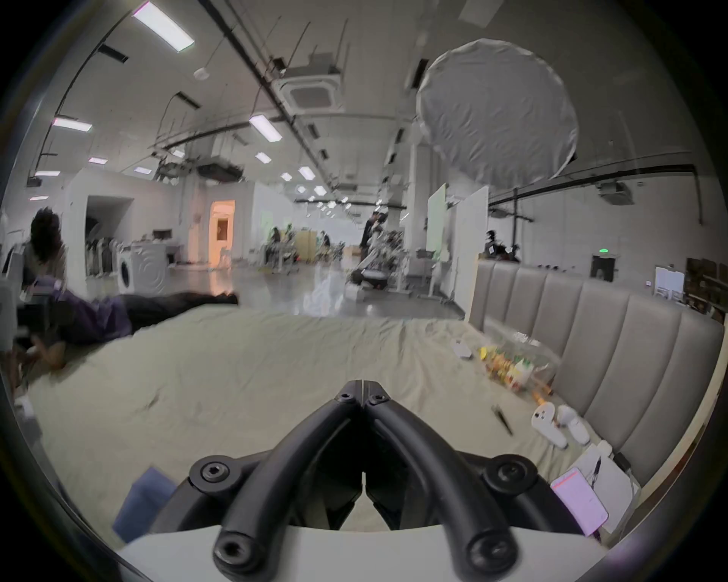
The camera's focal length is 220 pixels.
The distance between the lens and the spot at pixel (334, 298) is 3.4 m.
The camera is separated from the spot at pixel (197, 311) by 0.9 m.
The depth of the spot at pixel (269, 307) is 2.8 m.
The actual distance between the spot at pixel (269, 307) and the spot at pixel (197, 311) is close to 1.9 m.
